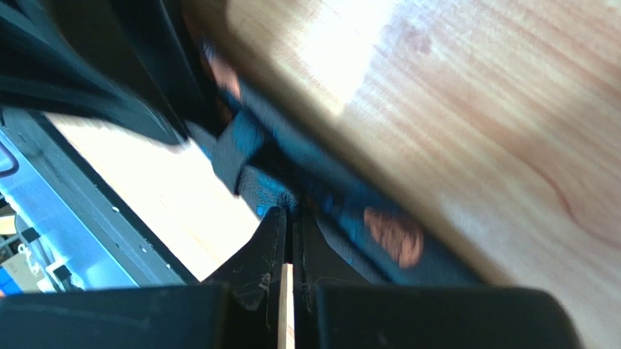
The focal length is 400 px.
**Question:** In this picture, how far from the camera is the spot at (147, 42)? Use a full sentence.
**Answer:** Measured from the camera, the spot at (147, 42) is 13.1 centimeters away.

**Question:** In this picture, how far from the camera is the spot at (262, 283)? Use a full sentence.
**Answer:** Measured from the camera, the spot at (262, 283) is 8.0 centimeters away.

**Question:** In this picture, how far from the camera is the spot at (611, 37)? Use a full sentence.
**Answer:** Measured from the camera, the spot at (611, 37) is 7.8 centimeters away.

